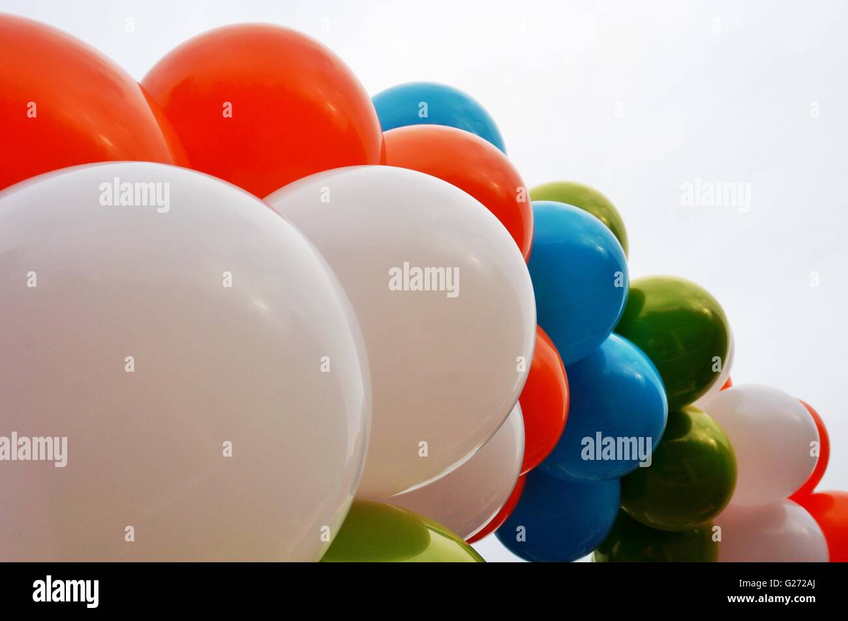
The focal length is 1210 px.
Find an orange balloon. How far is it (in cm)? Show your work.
Pixel: (263, 107)
Edge pixels: (145, 76), (381, 136)
Apparent size = √((381 − 145)² + (136 − 76)²) = 244 px
Actual size ≈ 25.0 cm
Depth = focal length × actual size / apparent size = 1210 × 25.0 / 244 = 124.0 cm
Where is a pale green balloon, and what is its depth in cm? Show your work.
Pixel: (394, 538)
Edge pixels: (338, 531), (481, 556)
Apparent size = √((481 − 338)² + (556 − 531)²) = 145 px
Actual size ≈ 13.8 cm
Depth = focal length × actual size / apparent size = 1210 × 13.8 / 145 = 115.2 cm
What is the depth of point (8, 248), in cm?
90.4
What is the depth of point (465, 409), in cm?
117.3
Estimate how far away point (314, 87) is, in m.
1.26
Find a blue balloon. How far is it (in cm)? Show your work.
Pixel: (575, 278)
Edge pixels: (565, 203), (587, 355)
Apparent size = √((587 − 565)² + (355 − 203)²) = 154 px
Actual size ≈ 22.5 cm
Depth = focal length × actual size / apparent size = 1210 × 22.5 / 154 = 176.8 cm
